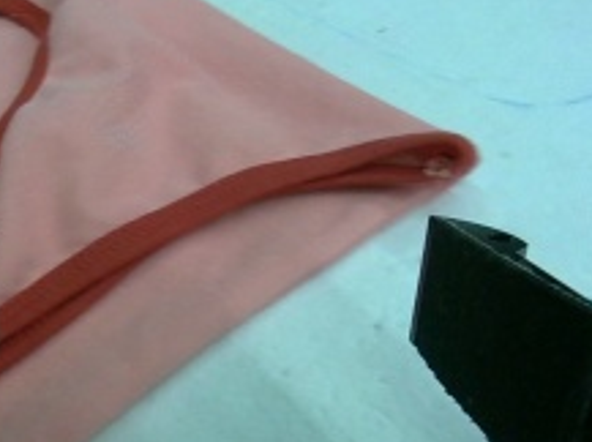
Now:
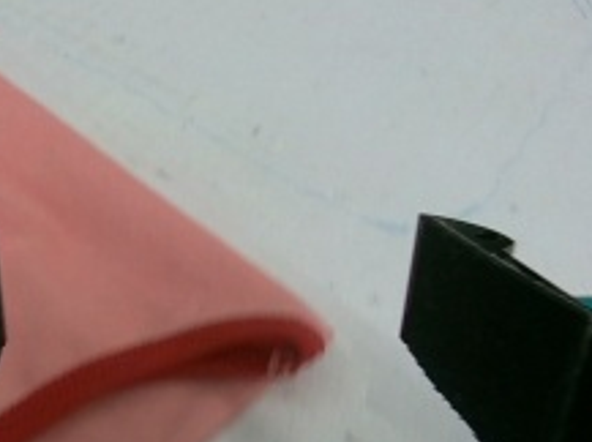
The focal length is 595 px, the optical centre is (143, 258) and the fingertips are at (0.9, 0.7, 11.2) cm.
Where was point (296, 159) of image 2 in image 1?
[422, 51]
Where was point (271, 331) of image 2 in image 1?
[430, 142]
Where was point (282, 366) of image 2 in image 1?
[440, 173]
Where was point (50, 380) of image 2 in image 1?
[217, 182]
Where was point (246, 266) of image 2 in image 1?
[394, 110]
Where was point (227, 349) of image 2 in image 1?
[390, 156]
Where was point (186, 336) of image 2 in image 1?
[347, 152]
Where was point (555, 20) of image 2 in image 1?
out of view
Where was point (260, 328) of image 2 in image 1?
[419, 141]
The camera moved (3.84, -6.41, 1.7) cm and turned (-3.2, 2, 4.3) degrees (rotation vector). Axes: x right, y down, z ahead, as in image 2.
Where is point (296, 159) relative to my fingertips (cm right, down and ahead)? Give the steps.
Same point in image 1: (422, 51)
Lens distortion: small
With the camera's turn undone = (422, 51) rotated by (3.2, -2, -4.3) degrees = (385, -3)
Disparity in y = -3 − 159 = -162 px
Pixels from centre = -3 − 258 = -261 px
Depth = (focal length × move down − pixels from centre × move ahead) ÷ disparity = (595 × (-6.41) − (-261) × 1.7) ÷ (-162) = (-3813.95 − (-443.7)) ÷ (-162) = -3370.25 ÷ (-162) = 20.8 cm
Right of the camera = (x − centre x) × depth ÷ focal length = (296 − 143) × 20.8 ÷ 595 = 5.3 cm
Down from the camera = (y − centre y) × depth ÷ focal length = (159 − 258) × 20.8 ÷ 595 = -3.5 cm
From the fingertips = (right, down, depth) − fingertips = (5.3, -3.5, 20.8) − (0.9, 0.7, 11.2) = (4.4, -4.2, 9.6) cm
Between the fingers? no
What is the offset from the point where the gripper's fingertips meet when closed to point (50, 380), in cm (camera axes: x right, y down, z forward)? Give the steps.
Same point in image 1: (217, 182)
Lens distortion: small
With the camera's turn undone = (217, 182) rotated by (3.2, -2, -4.3) degrees = (189, 144)
Disparity in y = 144 − 380 = -236 px
Pixels from centre = 144 − 258 = -114 px
Depth = (focal length × move down − pixels from centre × move ahead) ÷ disparity = (595 × (-6.41) − (-114) × 1.7) ÷ (-236) = (-3813.95 − (-193.8)) ÷ (-236) = -3620.15 ÷ (-236) = 15.3 cm
Right of the camera = (x − centre x) × depth ÷ focal length = (50 − 143) × 15.3 ÷ 595 = -2.4 cm
Down from the camera = (y − centre y) × depth ÷ focal length = (380 − 258) × 15.3 ÷ 595 = 3.1 cm
From the fingertips = (right, down, depth) − fingertips = (-2.4, 3.1, 15.3) − (0.9, 0.7, 11.2) = (-3.3, 2.4, 4.1) cm
Between the fingers? no
